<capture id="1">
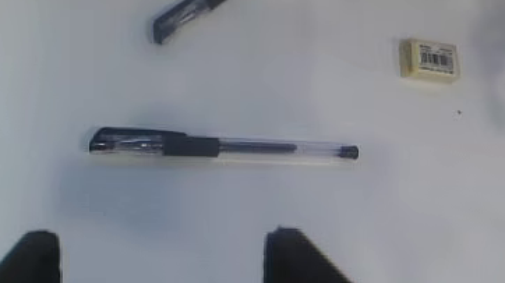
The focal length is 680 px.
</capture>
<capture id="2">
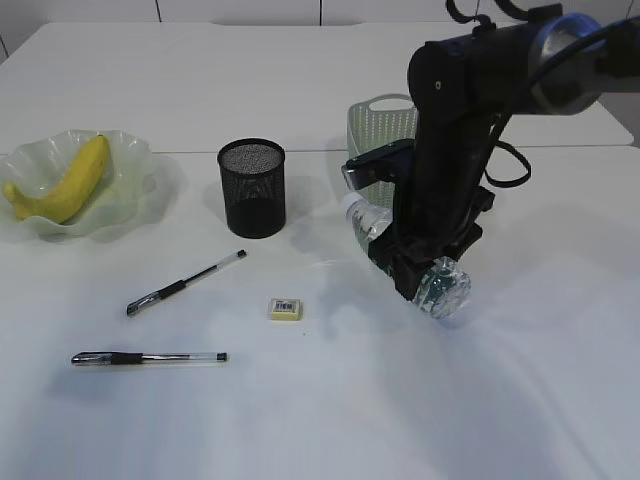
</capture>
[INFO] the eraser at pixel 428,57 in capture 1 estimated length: 3.5 centimeters
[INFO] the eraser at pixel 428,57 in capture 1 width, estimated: 2.4 centimeters
